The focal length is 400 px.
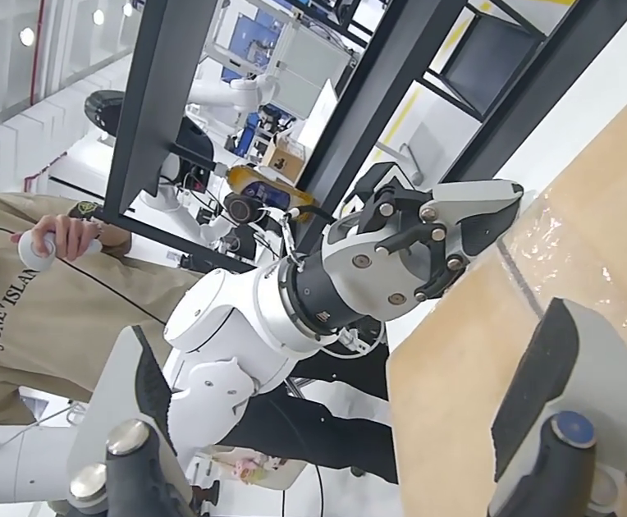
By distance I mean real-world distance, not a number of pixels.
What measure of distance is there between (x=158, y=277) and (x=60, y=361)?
0.757 feet

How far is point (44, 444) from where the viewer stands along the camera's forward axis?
0.451 meters

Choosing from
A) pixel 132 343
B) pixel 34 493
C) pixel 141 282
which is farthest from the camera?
pixel 141 282

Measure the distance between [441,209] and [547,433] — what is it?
0.177 m

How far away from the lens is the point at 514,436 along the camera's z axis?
0.081m

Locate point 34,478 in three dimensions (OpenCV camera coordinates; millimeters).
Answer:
(-300, 238, 435)

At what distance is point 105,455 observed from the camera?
0.080 m

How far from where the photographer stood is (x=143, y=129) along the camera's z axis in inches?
26.71

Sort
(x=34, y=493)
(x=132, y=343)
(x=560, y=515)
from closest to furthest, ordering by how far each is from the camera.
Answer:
(x=560, y=515)
(x=132, y=343)
(x=34, y=493)

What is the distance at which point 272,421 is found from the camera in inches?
31.24

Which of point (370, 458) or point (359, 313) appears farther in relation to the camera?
point (370, 458)

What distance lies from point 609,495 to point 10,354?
0.945 meters

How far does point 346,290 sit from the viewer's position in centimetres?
26.3

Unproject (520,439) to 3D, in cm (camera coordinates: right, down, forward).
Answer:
(4.3, 3.9, 7.8)

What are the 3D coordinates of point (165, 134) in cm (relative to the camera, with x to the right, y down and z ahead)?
(-29.4, -23.3, 83.3)

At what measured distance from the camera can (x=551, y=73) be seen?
0.849 metres

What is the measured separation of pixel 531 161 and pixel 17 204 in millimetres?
982

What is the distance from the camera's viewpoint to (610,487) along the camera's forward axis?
0.067m

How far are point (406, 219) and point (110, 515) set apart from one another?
201mm

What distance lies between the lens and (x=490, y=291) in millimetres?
218

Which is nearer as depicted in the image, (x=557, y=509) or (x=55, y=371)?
(x=557, y=509)

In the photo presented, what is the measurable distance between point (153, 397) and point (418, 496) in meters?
0.159
